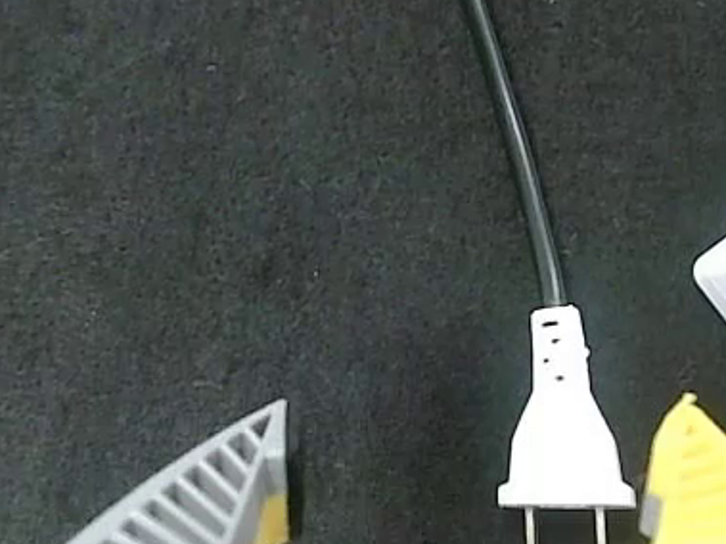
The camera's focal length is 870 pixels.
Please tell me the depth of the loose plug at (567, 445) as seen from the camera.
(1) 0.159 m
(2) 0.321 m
1

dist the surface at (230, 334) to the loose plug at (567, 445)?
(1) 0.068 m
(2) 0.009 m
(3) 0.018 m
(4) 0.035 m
1

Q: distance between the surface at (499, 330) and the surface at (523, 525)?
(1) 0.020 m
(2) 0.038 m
2

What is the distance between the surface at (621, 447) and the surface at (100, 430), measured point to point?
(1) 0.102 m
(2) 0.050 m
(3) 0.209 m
1

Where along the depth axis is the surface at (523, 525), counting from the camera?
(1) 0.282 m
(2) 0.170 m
2

